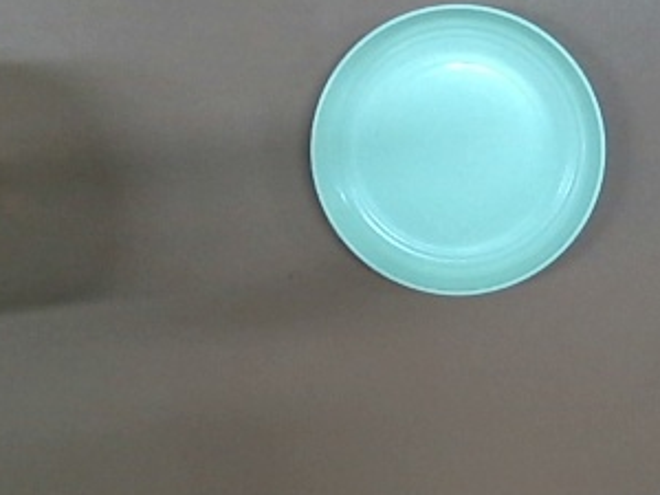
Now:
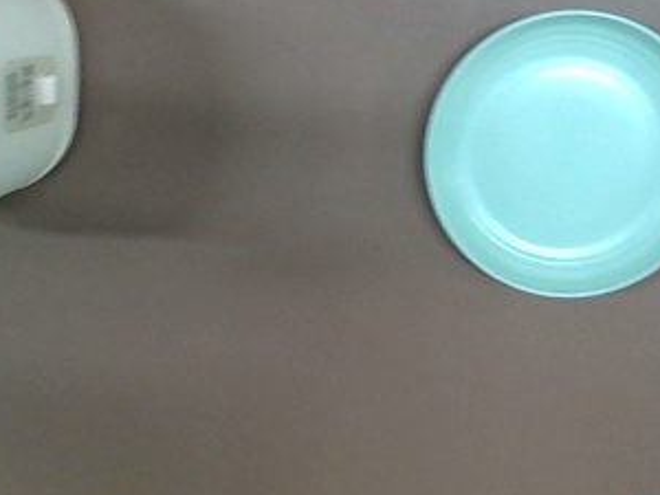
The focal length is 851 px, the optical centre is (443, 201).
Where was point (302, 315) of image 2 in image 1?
[232, 355]
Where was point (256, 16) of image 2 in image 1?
[125, 71]
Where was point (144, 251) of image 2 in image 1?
[66, 320]
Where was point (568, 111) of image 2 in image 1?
[447, 107]
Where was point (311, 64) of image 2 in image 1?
[188, 108]
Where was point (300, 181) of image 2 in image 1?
[202, 224]
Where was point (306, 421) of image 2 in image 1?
[258, 458]
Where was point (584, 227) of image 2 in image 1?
[487, 220]
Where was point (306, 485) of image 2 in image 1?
out of view
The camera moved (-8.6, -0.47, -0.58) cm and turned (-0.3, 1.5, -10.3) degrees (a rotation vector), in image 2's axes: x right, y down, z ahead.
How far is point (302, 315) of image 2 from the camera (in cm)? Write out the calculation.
Same point in image 1: (232, 355)
Lens distortion: small
With the camera's turn undone = (232, 355) rotated by (0.3, -1.5, 10.3) degrees = (185, 309)
Shift in x = 185 - 302 = -117 px
Pixels from centre = 185 - 443 = -258 px
Depth = (focal length · move right - pixels from centre · move ahead) / shift = (851 · (-8.6) - (-258) · (-0.58)) / (-117) = (-7318.6 - 149.64) / (-117) = -7468.24 / (-117) = 63.8 cm
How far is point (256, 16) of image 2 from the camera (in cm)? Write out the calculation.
Same point in image 1: (125, 71)
Lens distortion: small
With the camera's turn undone = (125, 71) rotated by (0.3, -1.5, 10.3) degrees = (128, 8)
Shift in x = 128 - 256 = -128 px
Pixels from centre = 128 - 443 = -315 px
Depth = (focal length · move right - pixels from centre · move ahead) / shift = (851 · (-8.6) - (-315) · (-0.58)) / (-128) = (-7318.6 - 182.7) / (-128) = -7501.3 / (-128) = 58.6 cm
